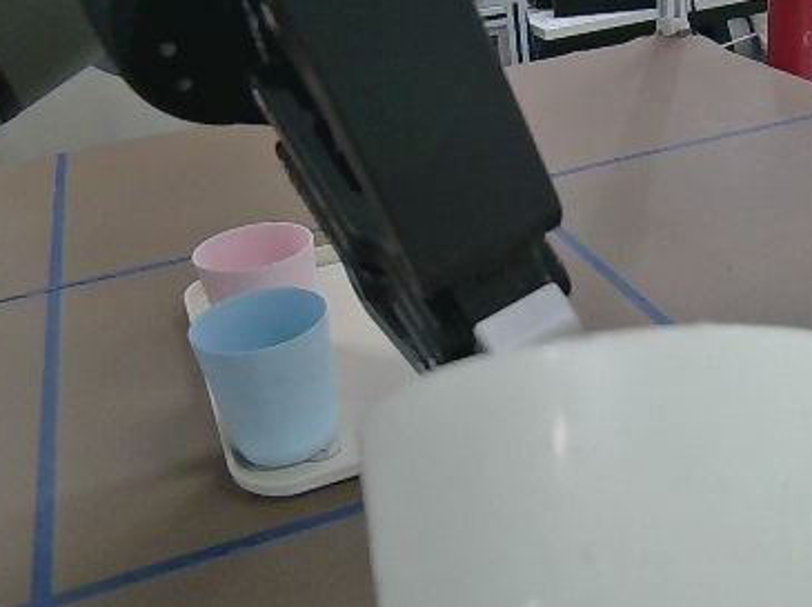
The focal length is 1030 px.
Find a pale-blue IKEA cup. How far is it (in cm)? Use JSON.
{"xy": [288, 428], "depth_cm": 58.1}
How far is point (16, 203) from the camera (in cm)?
103.6
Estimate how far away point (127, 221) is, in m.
0.965
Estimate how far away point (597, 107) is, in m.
1.147
